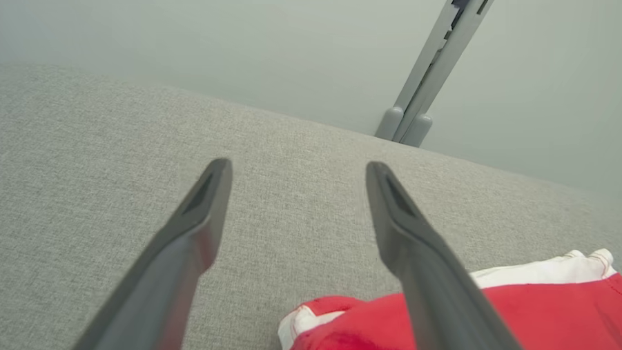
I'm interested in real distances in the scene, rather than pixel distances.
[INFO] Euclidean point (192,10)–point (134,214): 53 centimetres.
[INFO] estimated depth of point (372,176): 10 centimetres.
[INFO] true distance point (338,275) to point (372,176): 14 centimetres.
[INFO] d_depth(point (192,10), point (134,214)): 39 centimetres.
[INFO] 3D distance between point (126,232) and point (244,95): 56 centimetres.
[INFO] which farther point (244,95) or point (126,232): Point (244,95).
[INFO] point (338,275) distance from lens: 23 centimetres.
